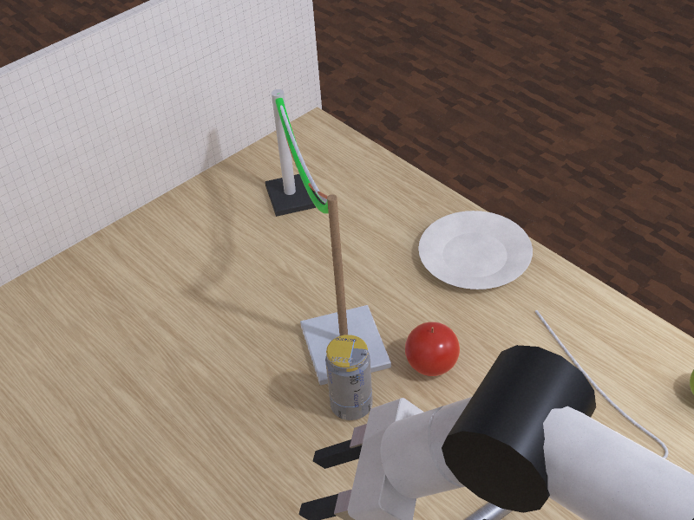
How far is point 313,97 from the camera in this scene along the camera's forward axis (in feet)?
6.349

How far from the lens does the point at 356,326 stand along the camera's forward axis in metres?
1.502

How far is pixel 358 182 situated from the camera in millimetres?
1777

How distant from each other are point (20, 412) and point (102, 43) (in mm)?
594

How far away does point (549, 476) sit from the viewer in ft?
2.451

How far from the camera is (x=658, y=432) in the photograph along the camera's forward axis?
134.8 cm

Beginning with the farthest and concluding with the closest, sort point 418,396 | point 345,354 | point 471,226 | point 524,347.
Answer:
point 471,226 → point 418,396 → point 345,354 → point 524,347

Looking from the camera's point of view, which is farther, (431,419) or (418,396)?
(418,396)

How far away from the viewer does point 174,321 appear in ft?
5.085

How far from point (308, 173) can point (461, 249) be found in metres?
0.331

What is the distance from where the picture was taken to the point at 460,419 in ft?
2.584

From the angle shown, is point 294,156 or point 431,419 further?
point 294,156

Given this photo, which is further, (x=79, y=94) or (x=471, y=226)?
(x=471, y=226)

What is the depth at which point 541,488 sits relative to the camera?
75.4cm

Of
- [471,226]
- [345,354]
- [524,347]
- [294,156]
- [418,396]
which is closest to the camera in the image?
[524,347]

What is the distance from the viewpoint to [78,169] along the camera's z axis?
63.75 inches

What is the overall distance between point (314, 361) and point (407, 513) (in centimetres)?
59.6

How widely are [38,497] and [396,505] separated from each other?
0.669 meters

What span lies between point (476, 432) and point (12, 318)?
1052 mm

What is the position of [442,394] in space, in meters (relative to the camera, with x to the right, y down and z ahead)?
(0.143, 0.201, 1.416)

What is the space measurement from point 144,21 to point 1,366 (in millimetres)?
602

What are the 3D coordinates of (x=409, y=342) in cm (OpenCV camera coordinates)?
(9.2, 12.3, 141.5)

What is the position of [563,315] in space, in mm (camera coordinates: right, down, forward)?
(345, 89, 1514)
